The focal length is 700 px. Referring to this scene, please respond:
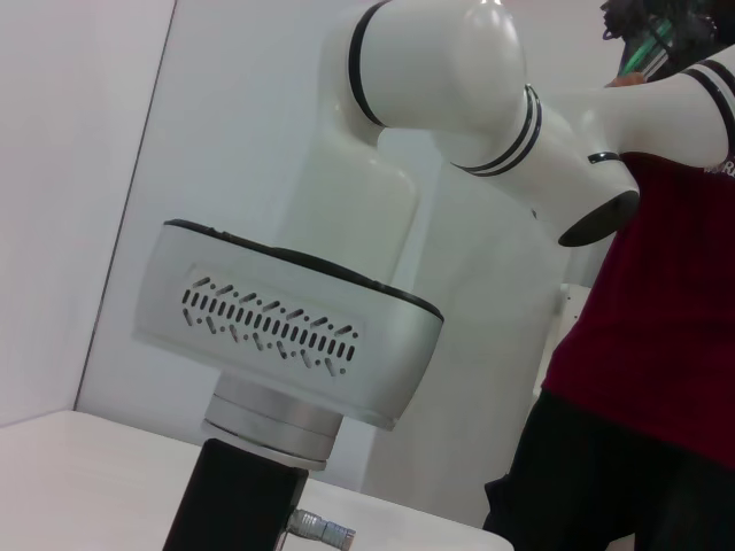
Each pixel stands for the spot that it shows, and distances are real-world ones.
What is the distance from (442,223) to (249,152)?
38.31 inches

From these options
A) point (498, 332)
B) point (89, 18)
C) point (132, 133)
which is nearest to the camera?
point (89, 18)

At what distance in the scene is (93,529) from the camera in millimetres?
604

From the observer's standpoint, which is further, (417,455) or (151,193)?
(417,455)

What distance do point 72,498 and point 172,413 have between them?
29.2cm

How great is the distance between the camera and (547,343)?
1.927 metres

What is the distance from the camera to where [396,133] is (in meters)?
0.930

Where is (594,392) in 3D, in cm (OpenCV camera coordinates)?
(32.2, 15.6, 96.9)

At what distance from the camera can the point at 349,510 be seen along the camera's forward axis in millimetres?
817

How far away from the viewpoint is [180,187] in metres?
0.937

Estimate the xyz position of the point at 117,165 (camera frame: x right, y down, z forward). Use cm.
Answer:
(-30.8, -14.4, 89.6)

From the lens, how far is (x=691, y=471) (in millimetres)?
897

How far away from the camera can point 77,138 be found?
0.796 meters

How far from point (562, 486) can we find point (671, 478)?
0.453ft

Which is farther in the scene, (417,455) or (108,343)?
(417,455)

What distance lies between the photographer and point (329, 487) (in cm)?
88.4

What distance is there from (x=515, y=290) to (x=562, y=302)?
13.1cm

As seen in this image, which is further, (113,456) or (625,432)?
(625,432)

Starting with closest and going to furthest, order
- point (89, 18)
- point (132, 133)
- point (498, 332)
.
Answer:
point (89, 18) < point (132, 133) < point (498, 332)

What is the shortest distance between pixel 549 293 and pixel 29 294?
1407 millimetres

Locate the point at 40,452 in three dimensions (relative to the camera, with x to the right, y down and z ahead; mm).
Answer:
(-340, 186, 754)

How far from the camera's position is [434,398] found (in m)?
1.893

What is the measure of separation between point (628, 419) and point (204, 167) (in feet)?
2.155
